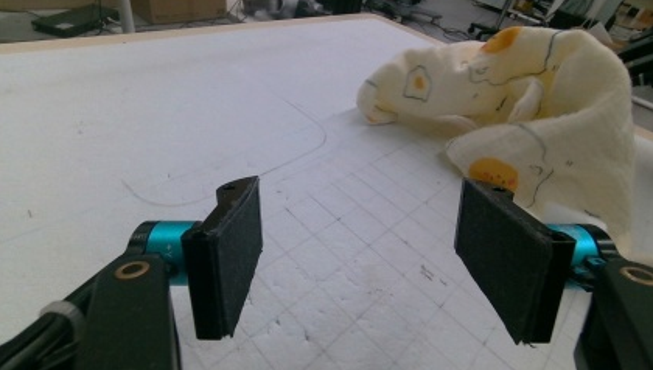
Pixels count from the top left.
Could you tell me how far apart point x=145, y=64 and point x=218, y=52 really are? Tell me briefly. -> About 75 millimetres.
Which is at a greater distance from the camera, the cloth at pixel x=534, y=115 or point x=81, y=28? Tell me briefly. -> Point x=81, y=28.
